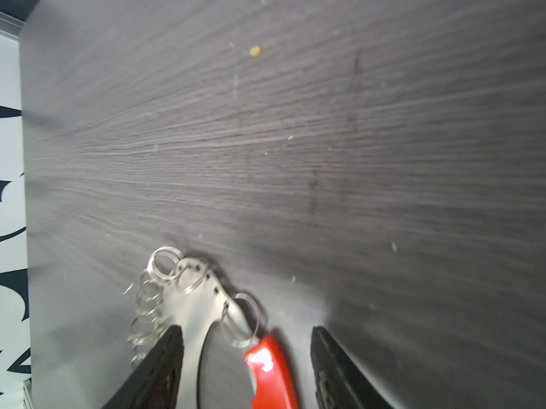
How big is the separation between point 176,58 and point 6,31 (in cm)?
56.7

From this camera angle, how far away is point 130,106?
186mm

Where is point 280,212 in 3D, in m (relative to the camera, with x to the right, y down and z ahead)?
(0.003, 0.004, 0.114)

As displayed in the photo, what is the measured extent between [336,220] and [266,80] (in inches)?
2.91

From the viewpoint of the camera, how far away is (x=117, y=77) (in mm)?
195

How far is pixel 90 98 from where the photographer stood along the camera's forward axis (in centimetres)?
22.8

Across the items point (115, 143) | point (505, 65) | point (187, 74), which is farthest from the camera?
point (115, 143)

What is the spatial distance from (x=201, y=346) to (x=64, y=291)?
0.954 feet

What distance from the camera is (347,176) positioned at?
9.9 centimetres

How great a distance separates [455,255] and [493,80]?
5.1 centimetres

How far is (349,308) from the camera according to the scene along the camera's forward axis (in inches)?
3.90

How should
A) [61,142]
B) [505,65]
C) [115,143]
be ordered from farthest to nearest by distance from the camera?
[61,142]
[115,143]
[505,65]

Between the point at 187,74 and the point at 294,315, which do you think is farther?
the point at 187,74

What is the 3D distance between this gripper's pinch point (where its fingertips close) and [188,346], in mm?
87

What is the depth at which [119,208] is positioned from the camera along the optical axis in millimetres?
199

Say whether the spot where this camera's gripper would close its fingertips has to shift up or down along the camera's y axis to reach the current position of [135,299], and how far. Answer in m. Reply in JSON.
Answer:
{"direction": "down", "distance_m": 0.027}

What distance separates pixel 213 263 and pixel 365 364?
0.089 meters

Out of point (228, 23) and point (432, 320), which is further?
point (228, 23)

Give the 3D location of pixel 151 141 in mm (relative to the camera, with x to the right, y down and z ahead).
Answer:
(-96, -46, 170)

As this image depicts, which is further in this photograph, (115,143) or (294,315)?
(115,143)

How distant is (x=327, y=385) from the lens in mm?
78

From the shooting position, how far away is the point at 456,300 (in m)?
0.082

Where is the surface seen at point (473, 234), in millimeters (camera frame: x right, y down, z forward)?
(62, 9, 80)

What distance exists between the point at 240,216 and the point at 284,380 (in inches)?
3.10

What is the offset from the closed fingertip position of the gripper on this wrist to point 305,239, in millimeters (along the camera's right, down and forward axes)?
(27, -36, 15)

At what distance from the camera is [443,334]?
0.276 feet

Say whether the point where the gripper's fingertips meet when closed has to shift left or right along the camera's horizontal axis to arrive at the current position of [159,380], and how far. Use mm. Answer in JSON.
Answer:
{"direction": "left", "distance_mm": 22}
